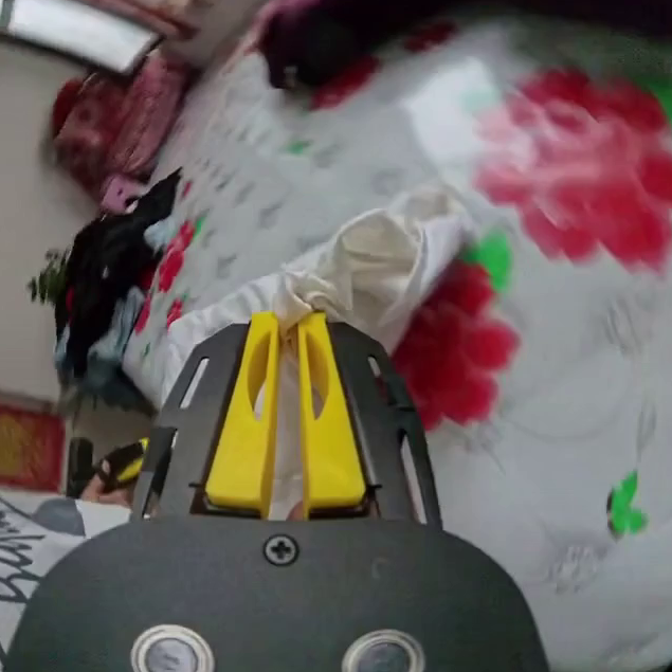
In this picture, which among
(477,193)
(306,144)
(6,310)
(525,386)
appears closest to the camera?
(525,386)

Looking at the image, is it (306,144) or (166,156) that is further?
(166,156)

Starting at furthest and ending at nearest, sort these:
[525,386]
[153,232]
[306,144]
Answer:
[153,232]
[306,144]
[525,386]

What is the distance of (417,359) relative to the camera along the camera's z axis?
0.268 metres

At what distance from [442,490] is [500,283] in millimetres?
175

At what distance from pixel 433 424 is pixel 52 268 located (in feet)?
7.032

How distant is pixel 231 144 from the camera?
2.376 ft

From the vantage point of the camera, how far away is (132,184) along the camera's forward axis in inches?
60.37

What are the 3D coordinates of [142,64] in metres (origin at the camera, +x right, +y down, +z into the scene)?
(-1.314, -2.054, 1.305)

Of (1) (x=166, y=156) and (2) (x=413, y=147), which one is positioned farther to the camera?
(1) (x=166, y=156)

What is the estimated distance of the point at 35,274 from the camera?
56.85 inches

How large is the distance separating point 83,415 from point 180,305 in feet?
6.685

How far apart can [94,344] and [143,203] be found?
2.045 ft

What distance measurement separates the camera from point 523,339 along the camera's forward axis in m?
0.216

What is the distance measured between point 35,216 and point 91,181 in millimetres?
545

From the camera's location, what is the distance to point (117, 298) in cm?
85.5

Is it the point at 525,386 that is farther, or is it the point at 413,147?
the point at 413,147

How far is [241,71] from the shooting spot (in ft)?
3.076

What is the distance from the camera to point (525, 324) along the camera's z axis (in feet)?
0.712

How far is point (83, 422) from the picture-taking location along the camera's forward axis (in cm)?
172.2

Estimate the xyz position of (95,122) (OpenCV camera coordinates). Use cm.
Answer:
(-154.4, -147.1, 123.3)

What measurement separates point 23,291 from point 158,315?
1966 mm

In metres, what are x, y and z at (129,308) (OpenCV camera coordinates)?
(-0.693, -0.090, 0.840)
